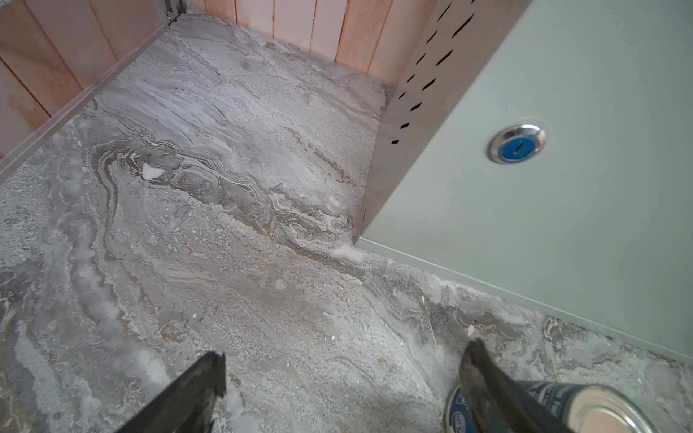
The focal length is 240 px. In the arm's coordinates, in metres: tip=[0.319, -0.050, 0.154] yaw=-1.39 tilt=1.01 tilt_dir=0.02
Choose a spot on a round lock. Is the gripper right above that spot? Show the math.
Round lock: pixel (516, 144)
Where the gripper would land: (297, 370)
Gap right in the picture: about 0.098 m
Gap up in the picture: about 0.101 m
Picture right, in the arm's axes = (cos(yaw), sin(yaw)) = (cos(-1.39), sin(-1.39)) = (0.180, -0.984)
Picture up, in the arm's axes = (-sin(yaw), cos(yaw)) = (0.984, 0.180)
Move = gap right * picture right + gap up * picture up = 0.098 * (0.180, -0.984) + 0.101 * (0.984, 0.180) = (0.117, -0.078) m
Goal = tip + move = (0.319, -0.050) + (0.117, -0.078) = (0.436, -0.128) m
Length of the move = sqrt(0.117^2 + (-0.078)^2) = 0.141 m
Lined up (within 0.02 m)? 0.141 >= 0.02, so no
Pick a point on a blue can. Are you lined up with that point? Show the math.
Blue can: pixel (600, 409)
Where the gripper would land: (297, 370)
Gap right in the picture: about 0.183 m
Gap up in the picture: about -0.023 m
Picture right, in the arm's axes = (cos(yaw), sin(yaw)) = (cos(-1.39), sin(-1.39)) = (0.180, -0.984)
Picture up, in the arm's axes = (-sin(yaw), cos(yaw)) = (0.984, 0.180)
Move = gap right * picture right + gap up * picture up = 0.183 * (0.180, -0.984) + (-0.023) * (0.984, 0.180) = (0.010, -0.184) m
Goal = tip + move = (0.319, -0.050) + (0.010, -0.184) = (0.329, -0.234) m
Length of the move = sqrt(0.010^2 + (-0.184)^2) = 0.184 m
Lined up (within 0.02 m)? 0.184 >= 0.02, so no
